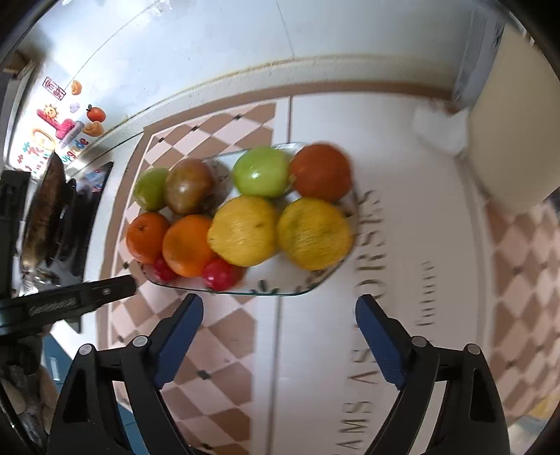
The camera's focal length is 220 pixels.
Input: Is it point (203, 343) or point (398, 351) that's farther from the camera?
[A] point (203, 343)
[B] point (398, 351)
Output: A
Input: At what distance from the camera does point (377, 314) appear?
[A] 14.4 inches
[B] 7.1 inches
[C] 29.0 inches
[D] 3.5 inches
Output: D
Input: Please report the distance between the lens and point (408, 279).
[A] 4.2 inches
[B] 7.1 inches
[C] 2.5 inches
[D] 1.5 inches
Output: B
